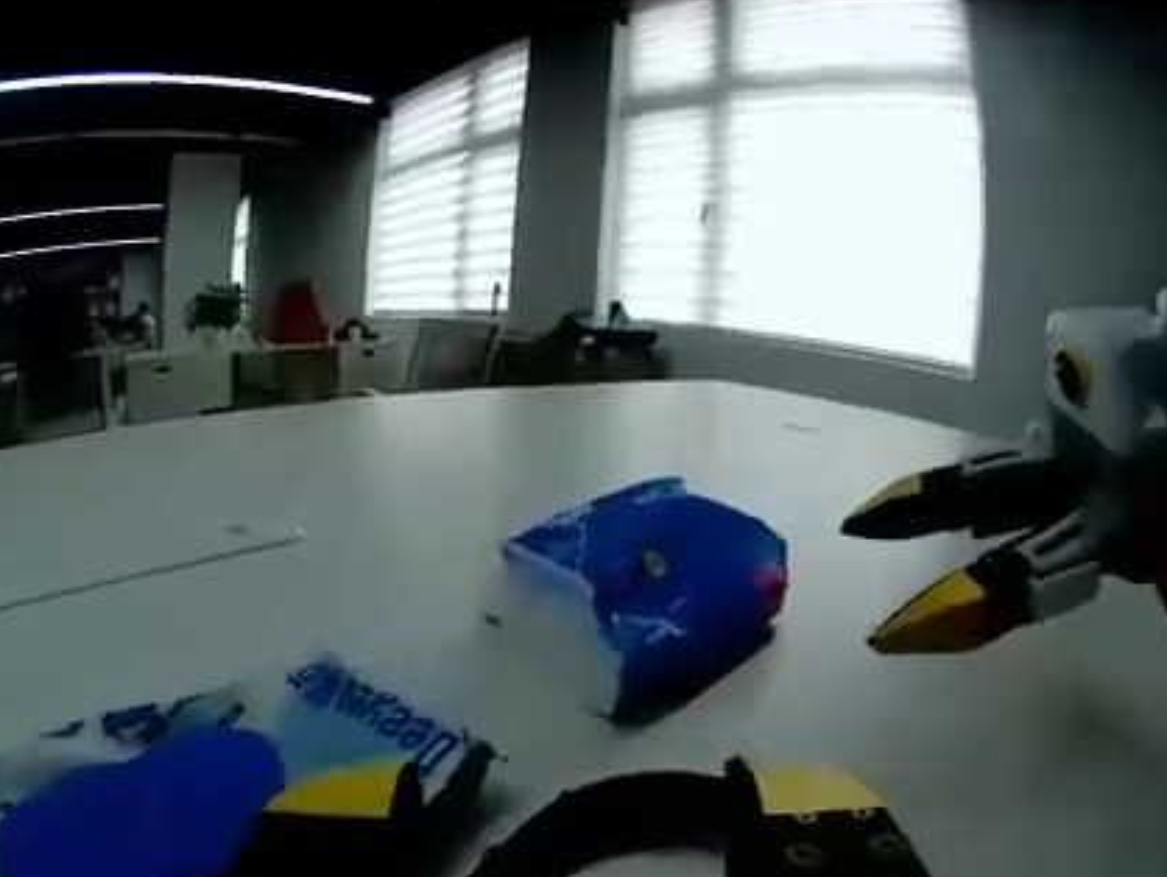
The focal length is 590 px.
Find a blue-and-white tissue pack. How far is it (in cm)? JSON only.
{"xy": [649, 587], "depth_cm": 25.4}
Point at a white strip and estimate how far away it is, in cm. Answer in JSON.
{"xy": [191, 79], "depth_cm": 263.3}
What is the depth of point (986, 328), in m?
1.571
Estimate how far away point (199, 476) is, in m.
0.508
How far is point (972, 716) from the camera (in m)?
0.221
